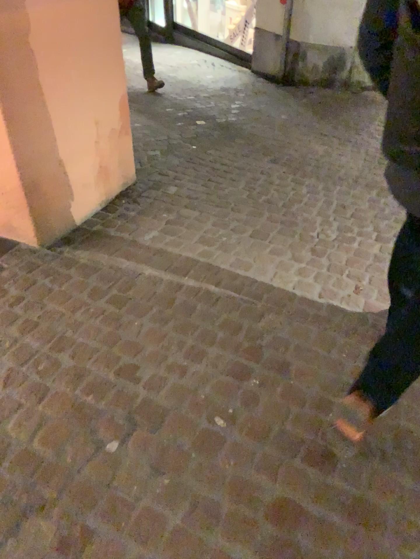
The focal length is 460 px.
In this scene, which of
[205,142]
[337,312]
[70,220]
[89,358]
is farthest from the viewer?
[205,142]

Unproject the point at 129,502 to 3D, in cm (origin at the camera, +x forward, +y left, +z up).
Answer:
(130, 23, -65)

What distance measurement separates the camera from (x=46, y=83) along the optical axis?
2.03m

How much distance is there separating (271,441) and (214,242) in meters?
1.21

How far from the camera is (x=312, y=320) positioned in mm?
1980

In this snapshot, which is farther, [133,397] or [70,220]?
[70,220]

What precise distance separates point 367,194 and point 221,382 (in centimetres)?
193

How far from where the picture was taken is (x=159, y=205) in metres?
2.77

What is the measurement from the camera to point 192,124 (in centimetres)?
405

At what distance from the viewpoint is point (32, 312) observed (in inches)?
74.9

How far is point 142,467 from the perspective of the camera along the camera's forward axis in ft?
4.54

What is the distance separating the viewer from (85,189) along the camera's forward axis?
2512 mm

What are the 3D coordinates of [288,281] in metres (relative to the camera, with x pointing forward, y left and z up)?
(2.20, -0.38, -0.04)

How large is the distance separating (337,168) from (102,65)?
1788mm

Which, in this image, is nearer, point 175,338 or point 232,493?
point 232,493

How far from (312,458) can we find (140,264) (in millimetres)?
1225

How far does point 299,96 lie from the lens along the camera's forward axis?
4906 mm

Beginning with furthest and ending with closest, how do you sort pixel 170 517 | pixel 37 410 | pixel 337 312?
pixel 337 312 → pixel 37 410 → pixel 170 517

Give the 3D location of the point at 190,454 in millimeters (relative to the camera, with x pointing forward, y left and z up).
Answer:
(1425, 58, -559)

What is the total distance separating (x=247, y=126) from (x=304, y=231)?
1779 mm

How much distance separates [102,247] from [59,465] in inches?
47.7

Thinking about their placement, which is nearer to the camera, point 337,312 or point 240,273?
point 337,312

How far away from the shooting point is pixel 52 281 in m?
2.08
